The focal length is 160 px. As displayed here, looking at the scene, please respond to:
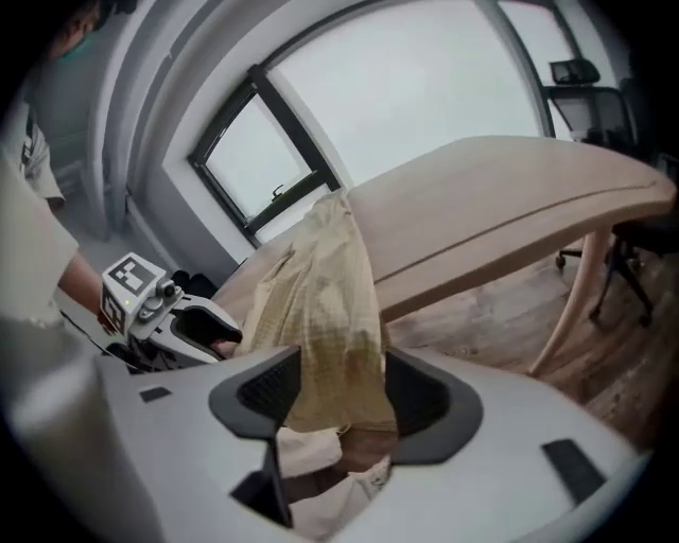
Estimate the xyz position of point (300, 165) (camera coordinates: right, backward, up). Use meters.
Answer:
(-0.268, -0.987, 0.718)

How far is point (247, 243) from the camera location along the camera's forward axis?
131.0cm

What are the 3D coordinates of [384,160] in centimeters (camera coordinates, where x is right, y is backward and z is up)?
(28.9, -88.9, 69.2)

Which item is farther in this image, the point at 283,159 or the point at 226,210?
the point at 226,210

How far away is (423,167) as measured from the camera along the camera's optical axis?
1.311 ft

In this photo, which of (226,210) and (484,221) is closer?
(484,221)

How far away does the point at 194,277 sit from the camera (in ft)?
3.518

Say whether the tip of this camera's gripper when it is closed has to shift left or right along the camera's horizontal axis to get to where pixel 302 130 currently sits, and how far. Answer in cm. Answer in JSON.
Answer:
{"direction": "left", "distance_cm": 21.0}

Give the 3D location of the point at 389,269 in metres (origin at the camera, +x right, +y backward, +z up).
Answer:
(0.052, -0.160, -0.001)

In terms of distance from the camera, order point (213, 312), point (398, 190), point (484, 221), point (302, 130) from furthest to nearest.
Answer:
point (302, 130)
point (398, 190)
point (213, 312)
point (484, 221)

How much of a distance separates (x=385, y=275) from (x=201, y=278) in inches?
60.45

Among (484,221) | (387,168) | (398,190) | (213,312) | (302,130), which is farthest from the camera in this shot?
(387,168)

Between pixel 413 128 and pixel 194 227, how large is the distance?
5.642 ft

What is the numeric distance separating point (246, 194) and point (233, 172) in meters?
0.216

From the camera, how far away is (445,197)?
20.6 cm

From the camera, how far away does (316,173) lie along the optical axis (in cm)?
94.0

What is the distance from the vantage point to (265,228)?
131.4 cm

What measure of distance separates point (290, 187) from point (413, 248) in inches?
46.79

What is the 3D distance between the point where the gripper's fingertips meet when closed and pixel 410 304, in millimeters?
75

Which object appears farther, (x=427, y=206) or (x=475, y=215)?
(x=427, y=206)

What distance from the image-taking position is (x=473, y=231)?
0.422ft

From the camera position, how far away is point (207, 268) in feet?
4.289

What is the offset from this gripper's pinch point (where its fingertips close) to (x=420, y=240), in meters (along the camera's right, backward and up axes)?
(0.099, -0.062, 0.086)

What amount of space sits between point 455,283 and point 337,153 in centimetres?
110.6

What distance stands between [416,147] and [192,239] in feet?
6.102

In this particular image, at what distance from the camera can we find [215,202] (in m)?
1.112

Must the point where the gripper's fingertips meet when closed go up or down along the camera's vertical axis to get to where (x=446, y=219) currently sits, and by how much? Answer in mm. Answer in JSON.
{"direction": "up", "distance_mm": 114}
